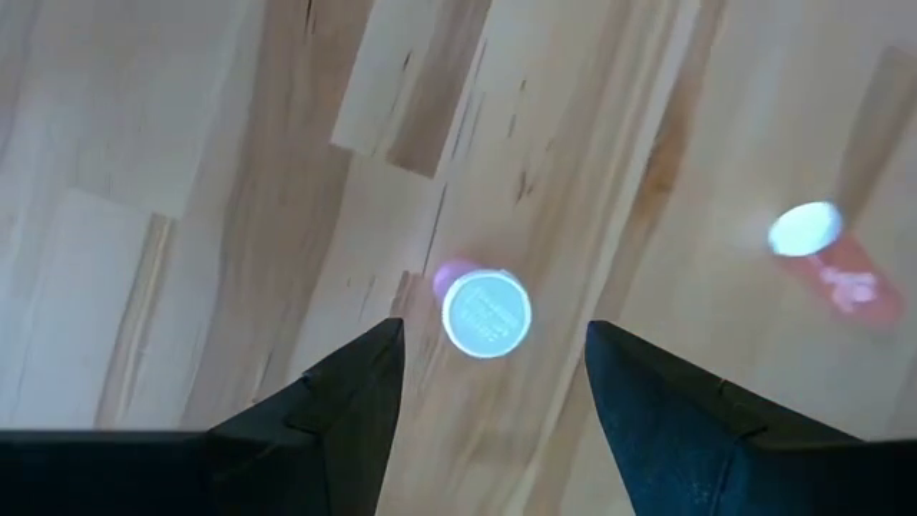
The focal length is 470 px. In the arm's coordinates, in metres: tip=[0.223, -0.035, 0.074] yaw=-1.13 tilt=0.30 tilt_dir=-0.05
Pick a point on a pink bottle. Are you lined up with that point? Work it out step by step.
Pink bottle: at (485, 311)
Where the gripper would land: (481, 318)
Error right in the picture ~ 0.001 m
Error up in the picture ~ 0.002 m
Picture right, in the arm's axes = (cos(yaw), sin(yaw)) = (cos(-1.13), sin(-1.13)) = (0.427, -0.904)
Picture up, in the arm's axes = (-sin(yaw), cos(yaw)) = (0.904, 0.427)
Move = error right * picture right + error up * picture up = 0.001 * (0.427, -0.904) + 0.002 * (0.904, 0.427) = (0.002, 0.000) m
New position = tip + move = (0.223, -0.035) + (0.002, 0.000) = (0.225, -0.035) m
Length of the move = sqrt(0.002**2 + 0.000**2) = 0.002 m
Lined up (within 0.02 m)? 0.002 < 0.02, so yes
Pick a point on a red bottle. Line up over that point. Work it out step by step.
Red bottle: at (834, 258)
Where the gripper would land: (481, 318)
Error right in the picture ~ 0.195 m
Error up in the picture ~ 0.010 m
Picture right, in the arm's axes = (cos(yaw), sin(yaw)) = (cos(-1.13), sin(-1.13)) = (0.427, -0.904)
Picture up, in the arm's axes = (-sin(yaw), cos(yaw)) = (0.904, 0.427)
Move = error right * picture right + error up * picture up = 0.195 * (0.427, -0.904) + 0.010 * (0.904, 0.427) = (0.092, -0.172) m
New position = tip + move = (0.223, -0.035) + (0.092, -0.172) = (0.315, -0.207) m
Length of the move = sqrt(0.092**2 + (-0.172)**2) = 0.195 m
Lined up before the move (within 0.02 m)? 0.195 >= 0.02, so no
